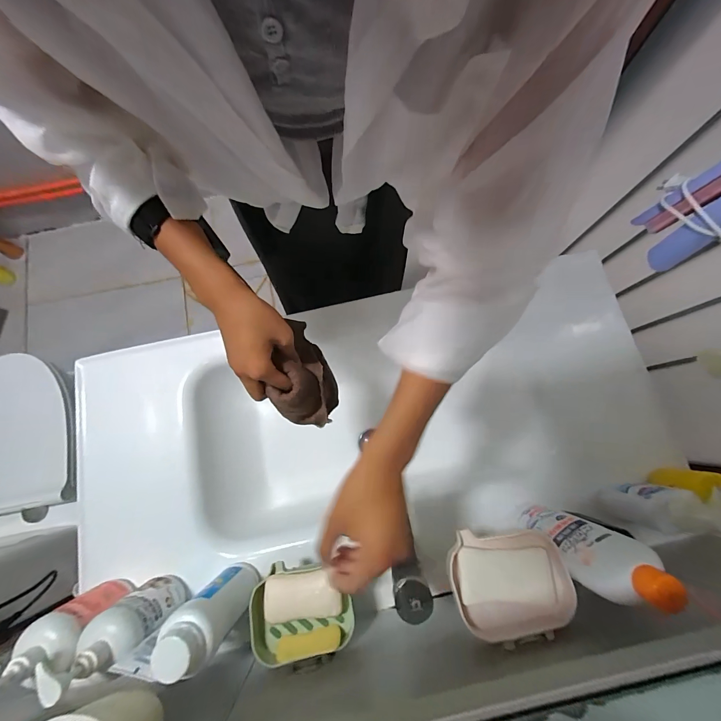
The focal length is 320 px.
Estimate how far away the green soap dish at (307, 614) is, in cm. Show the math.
Opposite edges: (248, 612), (354, 612)
Physical span ≈ 13.7 cm
Span in pixels = 354 - 248 = 106 px
Distance from the camera = focal length * physical span / span in pixels = 320 * 13.7 / 106 = 41.4 cm
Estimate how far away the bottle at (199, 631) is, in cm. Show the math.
Opposite edges: (243, 562), (159, 683)
Physical span ≈ 18.8 cm
Span in pixels = sqrt((243 - 159)^2 + (683 - 562)^2) = 147 px
Distance from the camera = focal length * physical span / span in pixels = 320 * 18.8 / 147 = 40.9 cm
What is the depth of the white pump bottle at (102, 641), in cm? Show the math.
Opposite edges: (38, 699), (180, 578)
Physical span ≈ 23.8 cm
Span in pixels = sqrt((180 - 38)^2 + (699 - 578)^2) = 187 px
Distance from the camera = focal length * physical span / span in pixels = 320 * 23.8 / 187 = 40.7 cm
